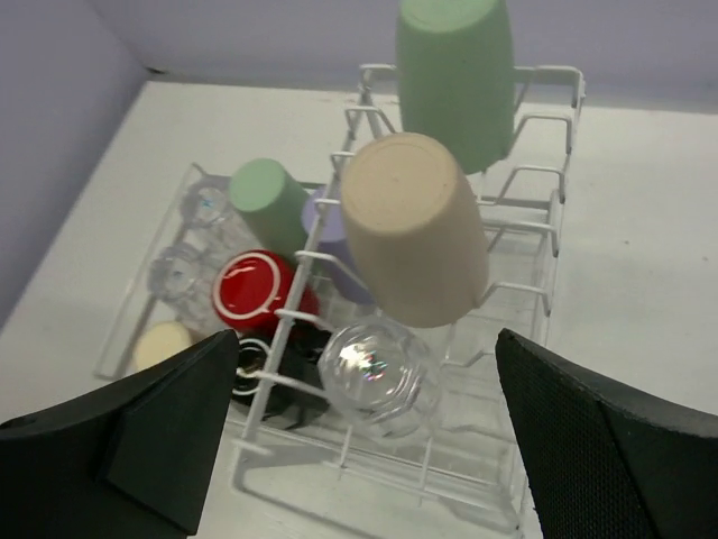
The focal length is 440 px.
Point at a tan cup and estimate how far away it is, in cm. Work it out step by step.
Pixel: (417, 241)
Edges: (350, 248), (478, 213)
Size in the image = sqrt((478 - 350)^2 + (248 - 213)^2) = 133 px
True size: about 6.0 cm
Depth = focal length * true size / size in the image = 440 * 6.0 / 133 = 19.8 cm
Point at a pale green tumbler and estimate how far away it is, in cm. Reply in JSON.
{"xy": [454, 47], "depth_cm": 21.9}
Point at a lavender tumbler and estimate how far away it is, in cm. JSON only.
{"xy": [332, 241], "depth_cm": 37.3}
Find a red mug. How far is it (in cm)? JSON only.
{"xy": [252, 283], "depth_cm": 42.5}
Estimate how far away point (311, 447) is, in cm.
48.3
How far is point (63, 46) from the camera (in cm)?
70.0
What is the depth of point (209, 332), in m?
0.472
